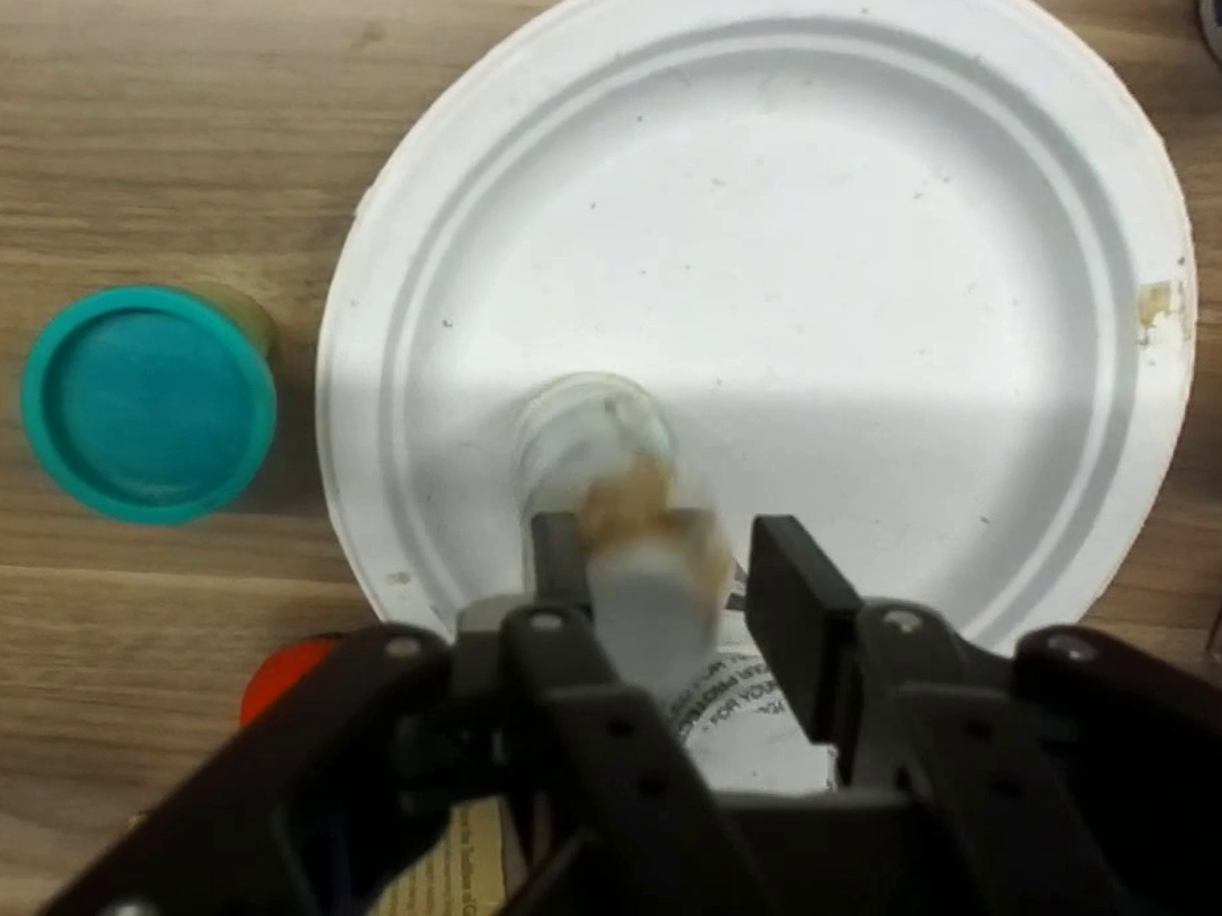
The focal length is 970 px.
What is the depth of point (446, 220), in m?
0.229
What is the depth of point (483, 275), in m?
0.247
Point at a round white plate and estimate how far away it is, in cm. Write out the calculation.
Pixel: (785, 192)
Edge pixels: (332, 286), (1193, 311)
Span in pixels = √((1193 − 332)² + (311 − 286)²) = 861 px
Real span ≈ 20.9 cm
Distance = focal length × real span / span in pixels = 970 × 20.9 / 861 = 23.5 cm
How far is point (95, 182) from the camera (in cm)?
23.9
